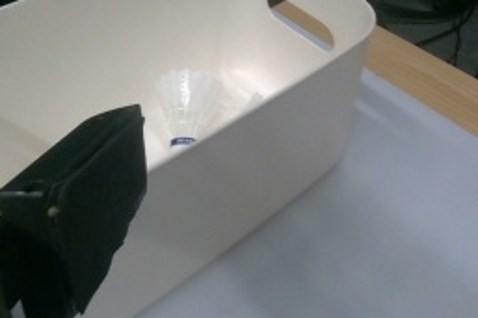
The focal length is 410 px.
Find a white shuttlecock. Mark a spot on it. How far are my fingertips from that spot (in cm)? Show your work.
Where the fingertips would meet: pixel (304, 129), depth ≈ 11.2 cm
White shuttlecock: pixel (190, 88), depth ≈ 41.5 cm
Ahead = object depth - fingertip depth = 41.5 - 11.2 = 30.3 cm
Right of the fingertips ≈ -9.3 cm
Down from the fingertips ≈ -2.4 cm
Straight-line distance = √(ahead² + right² + down²) = √(30.3² + (-9.3)² + (-2.4)²) = 31.8 cm
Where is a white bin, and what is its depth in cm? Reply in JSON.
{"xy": [58, 58], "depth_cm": 31.3}
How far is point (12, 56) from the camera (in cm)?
28.9
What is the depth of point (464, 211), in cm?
32.3
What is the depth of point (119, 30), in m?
0.34
